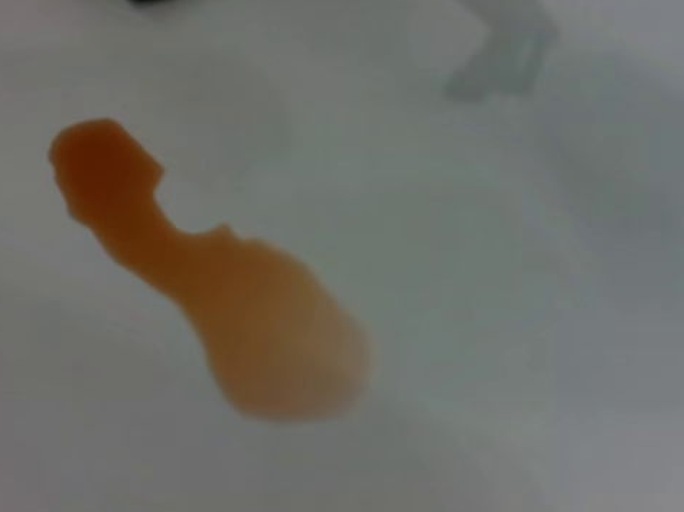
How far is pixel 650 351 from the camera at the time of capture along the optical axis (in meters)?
0.310

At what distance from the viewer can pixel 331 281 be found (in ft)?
0.913

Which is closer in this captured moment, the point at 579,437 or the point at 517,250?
the point at 579,437

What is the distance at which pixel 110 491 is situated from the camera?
0.222 metres

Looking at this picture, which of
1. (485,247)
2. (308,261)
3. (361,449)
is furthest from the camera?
(485,247)

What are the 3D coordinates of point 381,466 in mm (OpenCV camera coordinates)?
(11, 61, 252)

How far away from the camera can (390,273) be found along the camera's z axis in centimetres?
28.8

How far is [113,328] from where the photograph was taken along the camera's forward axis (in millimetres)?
245

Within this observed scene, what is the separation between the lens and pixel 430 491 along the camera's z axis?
0.253 m

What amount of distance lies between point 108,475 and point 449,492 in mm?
97

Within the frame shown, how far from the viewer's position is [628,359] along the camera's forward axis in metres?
0.305

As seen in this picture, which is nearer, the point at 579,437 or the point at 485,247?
the point at 579,437

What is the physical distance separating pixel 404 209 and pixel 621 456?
10.7cm

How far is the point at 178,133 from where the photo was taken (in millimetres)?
287

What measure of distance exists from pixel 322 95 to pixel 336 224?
2.15 inches

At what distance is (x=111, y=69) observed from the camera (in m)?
0.291

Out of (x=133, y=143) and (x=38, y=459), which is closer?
(x=38, y=459)

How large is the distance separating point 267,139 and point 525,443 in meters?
0.131

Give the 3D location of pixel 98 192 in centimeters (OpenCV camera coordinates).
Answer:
(-7.3, -1.9, 26.6)

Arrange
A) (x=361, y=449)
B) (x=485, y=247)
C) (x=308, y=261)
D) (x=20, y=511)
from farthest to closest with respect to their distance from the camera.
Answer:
(x=485, y=247) > (x=308, y=261) > (x=361, y=449) > (x=20, y=511)

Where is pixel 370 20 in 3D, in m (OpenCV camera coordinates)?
(0.011, -0.092, 0.347)

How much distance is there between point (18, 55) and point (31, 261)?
7.5 cm

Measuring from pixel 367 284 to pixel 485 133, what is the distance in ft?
0.301
